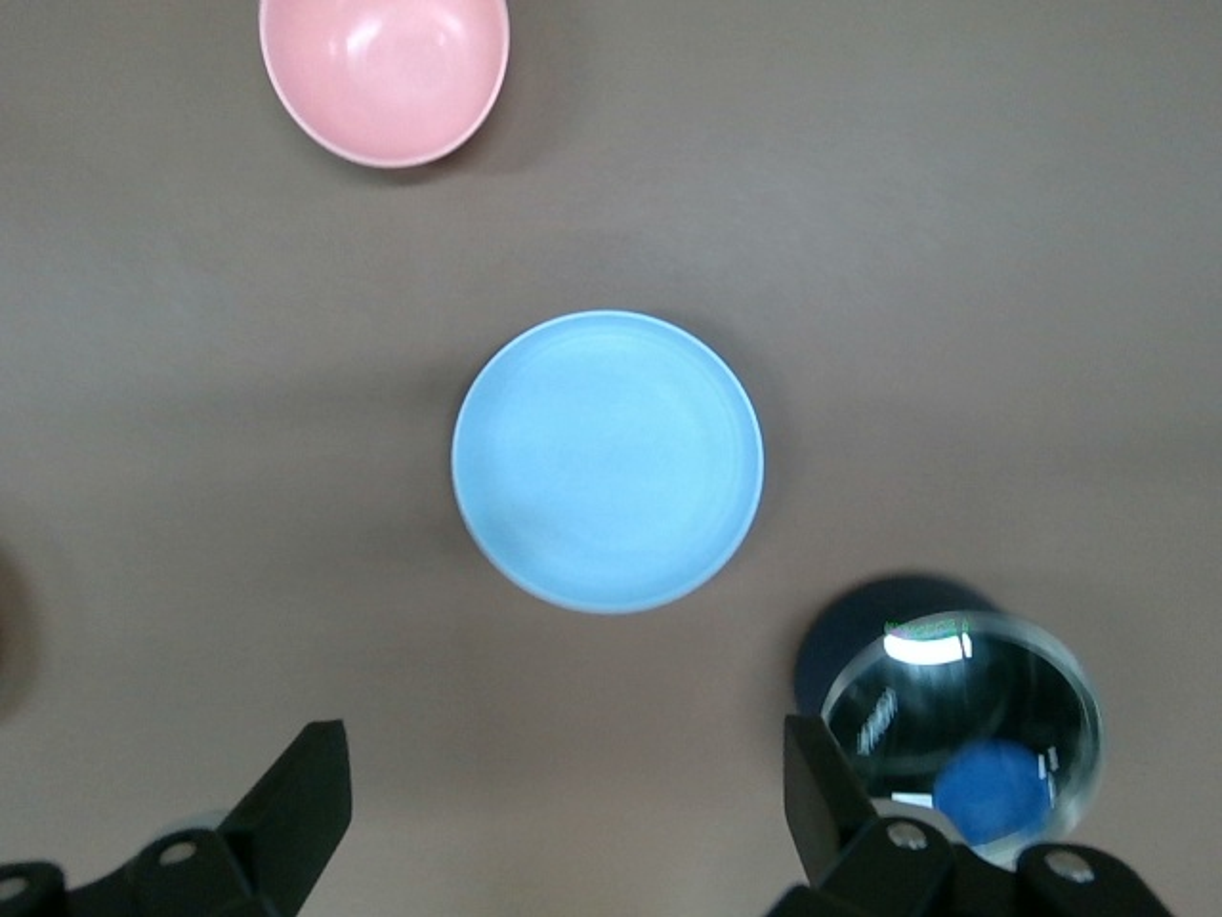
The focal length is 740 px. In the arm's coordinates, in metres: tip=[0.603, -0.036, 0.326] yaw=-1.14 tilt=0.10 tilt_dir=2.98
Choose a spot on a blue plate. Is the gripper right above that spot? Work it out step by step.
Blue plate: at (608, 447)
Going straight down, the gripper lands at: (623, 450)
Offset right in the picture ~ -0.010 m
Offset up in the picture ~ 0.002 m
Picture right, in the arm's axes = (cos(yaw), sin(yaw)) = (cos(-1.14), sin(-1.14)) = (0.418, -0.909)
Picture up, in the arm's axes = (-sin(yaw), cos(yaw)) = (0.909, 0.418)
Move = offset right * picture right + offset up * picture up = -0.010 * (0.418, -0.909) + 0.002 * (0.909, 0.418) = (-0.002, 0.010) m
New position = tip + move = (0.603, -0.036) + (-0.002, 0.010) = (0.601, -0.026) m
Length of the move = sqrt((-0.002)**2 + 0.010**2) = 0.010 m
Lined up (within 0.02 m)? 0.010 < 0.02, so yes
